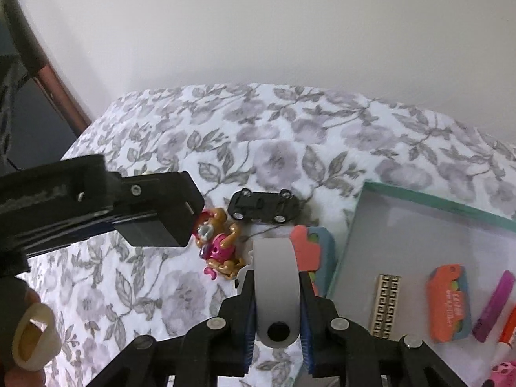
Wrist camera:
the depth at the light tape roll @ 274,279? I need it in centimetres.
roughly 10 centimetres

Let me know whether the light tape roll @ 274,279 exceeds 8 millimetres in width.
yes

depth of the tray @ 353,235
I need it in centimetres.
roughly 23 centimetres

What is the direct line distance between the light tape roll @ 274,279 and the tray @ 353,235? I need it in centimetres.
roughly 15 centimetres

